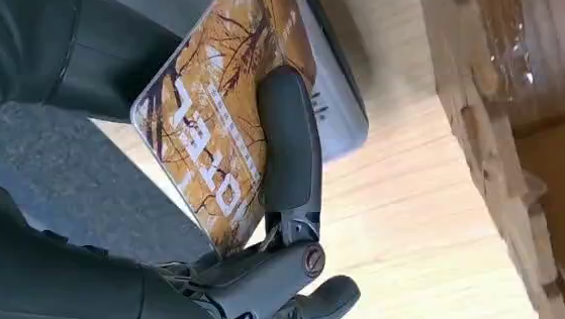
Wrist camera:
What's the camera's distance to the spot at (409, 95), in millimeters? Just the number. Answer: 214
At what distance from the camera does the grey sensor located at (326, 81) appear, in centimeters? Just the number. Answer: 17.1
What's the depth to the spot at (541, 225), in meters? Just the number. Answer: 0.103
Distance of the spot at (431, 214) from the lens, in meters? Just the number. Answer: 0.280
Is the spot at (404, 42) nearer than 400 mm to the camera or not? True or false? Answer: True
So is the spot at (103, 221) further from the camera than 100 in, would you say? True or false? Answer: False
